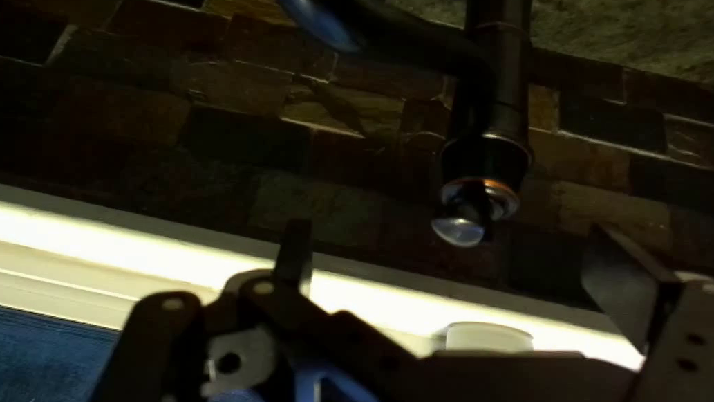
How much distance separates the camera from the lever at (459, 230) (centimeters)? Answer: About 29.4 centimeters from the camera.
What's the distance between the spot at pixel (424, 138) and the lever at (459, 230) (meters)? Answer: Around 0.146 meters.
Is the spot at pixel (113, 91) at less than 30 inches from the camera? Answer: yes
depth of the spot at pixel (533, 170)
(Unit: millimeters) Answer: About 421 millimeters.
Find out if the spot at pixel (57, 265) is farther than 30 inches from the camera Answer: no
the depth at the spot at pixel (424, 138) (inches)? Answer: 16.6 inches.
